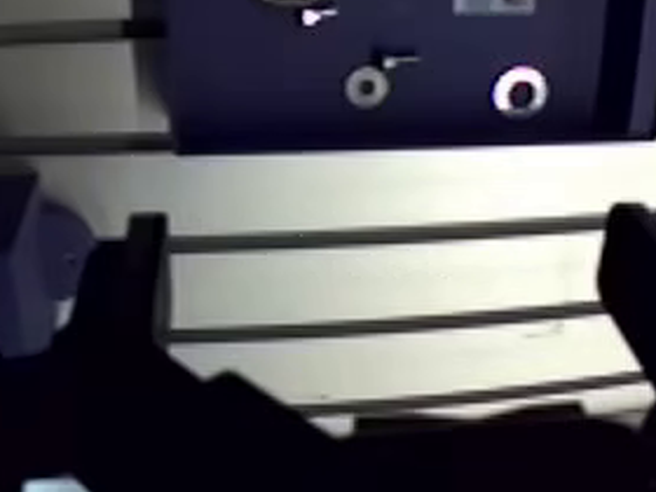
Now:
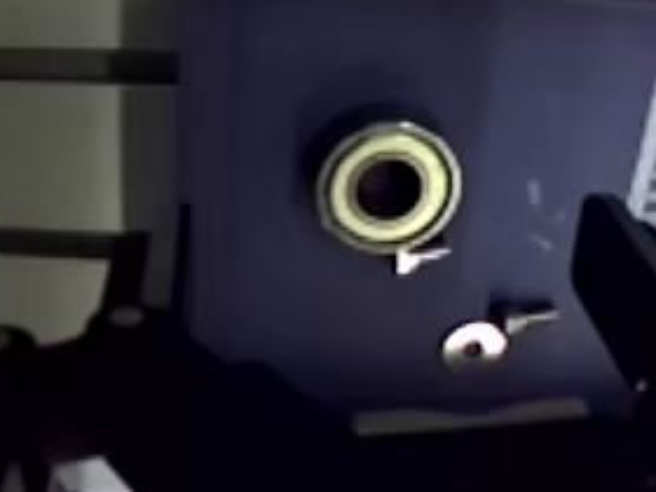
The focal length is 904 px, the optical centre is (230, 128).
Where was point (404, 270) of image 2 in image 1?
[309, 23]
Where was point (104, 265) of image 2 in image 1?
[127, 44]
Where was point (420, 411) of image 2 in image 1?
[338, 138]
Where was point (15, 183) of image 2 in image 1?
out of view
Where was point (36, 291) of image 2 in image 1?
[78, 70]
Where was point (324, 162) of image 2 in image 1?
out of view
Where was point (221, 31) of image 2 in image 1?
out of view
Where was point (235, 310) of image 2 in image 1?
[205, 63]
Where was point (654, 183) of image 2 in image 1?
out of view
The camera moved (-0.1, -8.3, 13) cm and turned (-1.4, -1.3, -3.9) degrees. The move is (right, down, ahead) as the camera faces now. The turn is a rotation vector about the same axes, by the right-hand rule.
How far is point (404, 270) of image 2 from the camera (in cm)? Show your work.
Match in image 1: (309, 23)
Lens distortion: small
Without the rotation = (309, 23) rotated by (1.4, 1.3, 3.9) degrees = (338, 7)
Disparity in y = 7 − 270 = -263 px
Pixels from centre = 7 − 128 = -121 px
Depth = (focal length × move down − pixels from centre × move ahead) / disparity = (904 × (-8.3) − (-121) × 13) / (-263) = (-7503.2 − (-1573)) / (-263) = -5930.2 / (-263) = 22.5 cm
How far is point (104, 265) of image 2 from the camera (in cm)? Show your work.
Match in image 1: (127, 44)
Lens distortion: small
Without the rotation = (127, 44) rotated by (1.4, 1.3, 3.9) degrees = (154, 16)
Disparity in y = 16 − 265 = -249 px
Pixels from centre = 16 − 128 = -112 px
Depth = (focal length × move down − pixels from centre × move ahead) / disparity = (904 × (-8.3) − (-112) × 13) / (-249) = (-7503.2 − (-1456)) / (-249) = -6047.2 / (-249) = 24.3 cm
